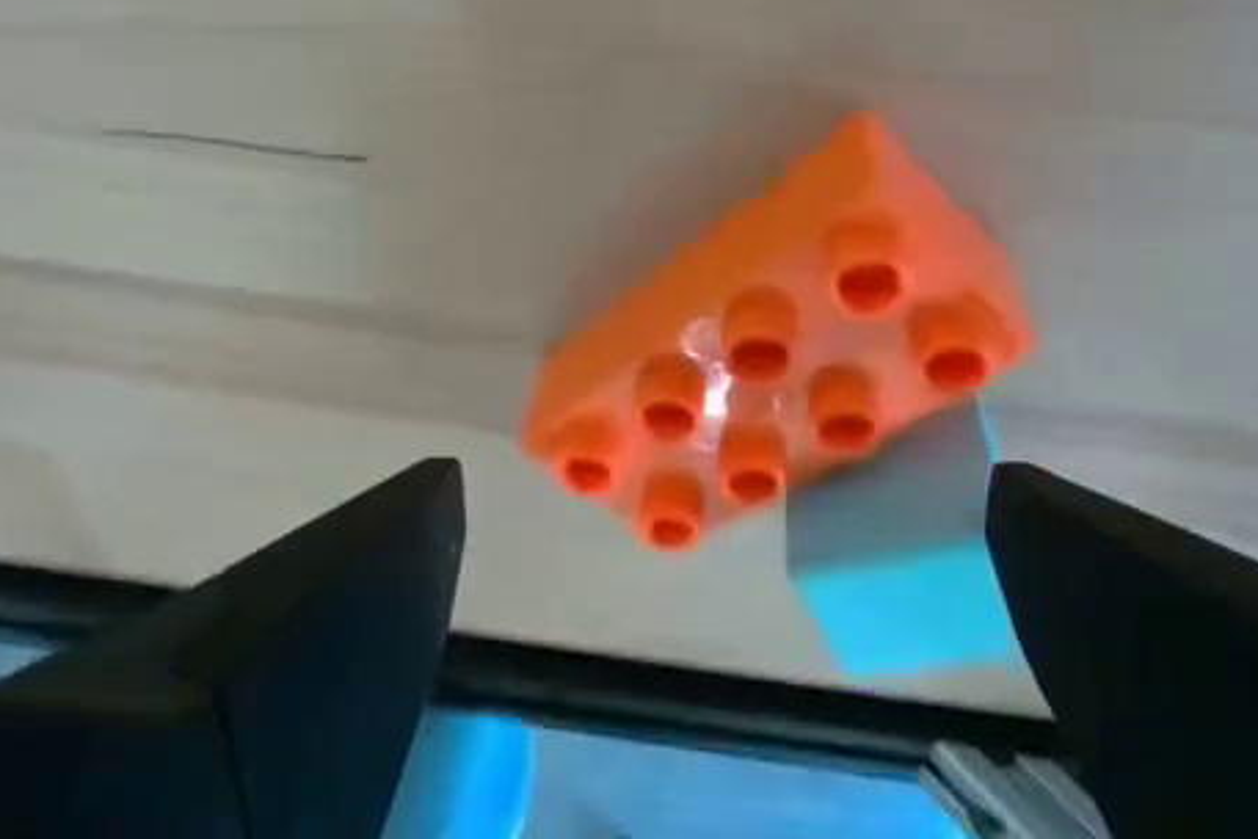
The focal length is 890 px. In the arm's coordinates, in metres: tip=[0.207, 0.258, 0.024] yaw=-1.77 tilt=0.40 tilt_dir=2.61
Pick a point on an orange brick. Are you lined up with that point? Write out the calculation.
Orange brick: at (829, 318)
Spot straight below the gripper: (740, 458)
Gap right in the image ≈ 0.008 m
Gap up in the image ≈ 0.021 m
Image right, in the arm's axes = (cos(yaw), sin(yaw)) = (cos(-1.77), sin(-1.77)) = (-0.198, -0.980)
Image up, in the arm's axes = (-sin(yaw), cos(yaw)) = (0.980, -0.198)
Move = gap right * image right + gap up * image up = 0.008 * (-0.198, -0.980) + 0.021 * (0.980, -0.198) = (0.019, -0.012) m
Goal = tip + move = (0.207, 0.258) + (0.019, -0.012) = (0.226, 0.246) m
Length of the move = sqrt(0.019^2 + (-0.012)^2) = 0.022 m
Lined up (within 0.02 m)? 0.022 >= 0.02, so no
